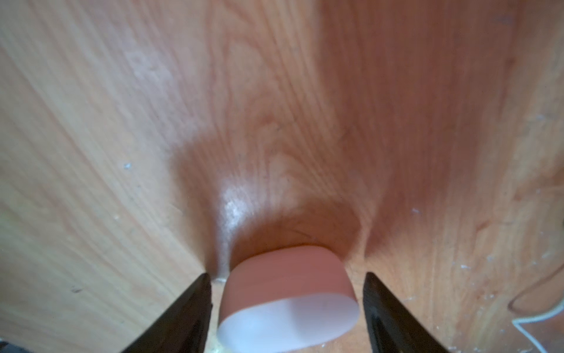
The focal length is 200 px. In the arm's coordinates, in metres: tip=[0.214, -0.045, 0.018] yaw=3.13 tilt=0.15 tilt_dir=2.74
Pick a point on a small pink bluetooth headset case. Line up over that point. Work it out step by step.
Small pink bluetooth headset case: pixel (287, 292)
Spot straight below the gripper: (285, 282)
Offset right in the image ≈ -0.001 m
Offset up in the image ≈ 0.019 m (measured in the arm's xy plane; from this camera angle, the point appears below the landing spot)
Image right, in the arm's axes = (cos(yaw), sin(yaw)) = (cos(3.13), sin(3.13)) = (-1.000, 0.012)
Image up, in the arm's axes = (-sin(yaw), cos(yaw)) = (-0.012, -1.000)
Move = offset right · image right + offset up · image up = -0.001 · (-1.000, 0.012) + 0.019 · (-0.012, -1.000) = (0.001, -0.019) m
New position = tip + move = (0.214, -0.045) + (0.001, -0.019) = (0.215, -0.064) m
Distance to move = √(0.001² + (-0.019)²) = 0.019 m
Lined up already (within 0.02 m)? 0.019 < 0.02, so yes
